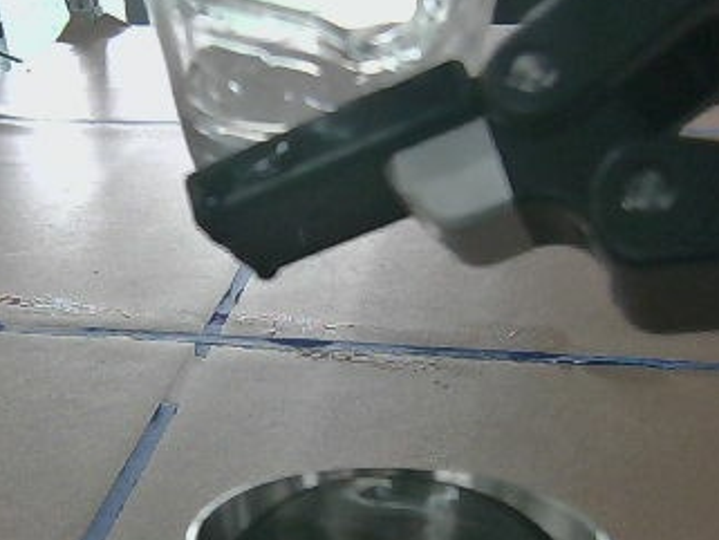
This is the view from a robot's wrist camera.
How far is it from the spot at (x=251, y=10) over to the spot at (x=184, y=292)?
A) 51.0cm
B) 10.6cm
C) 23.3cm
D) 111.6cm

A

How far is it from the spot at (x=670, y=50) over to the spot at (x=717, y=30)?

0.7cm.

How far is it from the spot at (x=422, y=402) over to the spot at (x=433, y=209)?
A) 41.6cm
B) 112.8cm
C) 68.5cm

A

